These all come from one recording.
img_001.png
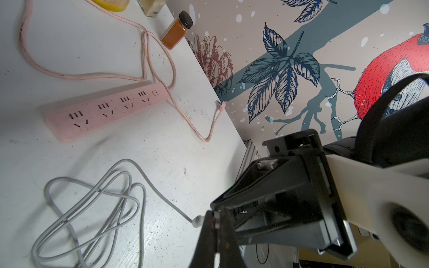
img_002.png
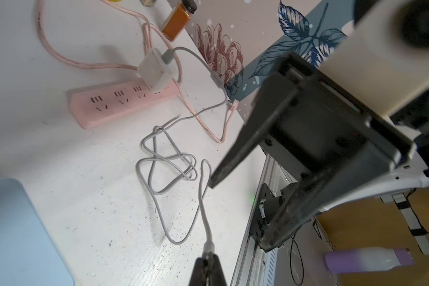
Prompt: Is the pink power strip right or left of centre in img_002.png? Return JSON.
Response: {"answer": "left"}

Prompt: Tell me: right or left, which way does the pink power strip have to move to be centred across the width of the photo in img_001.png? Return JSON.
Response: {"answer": "right"}

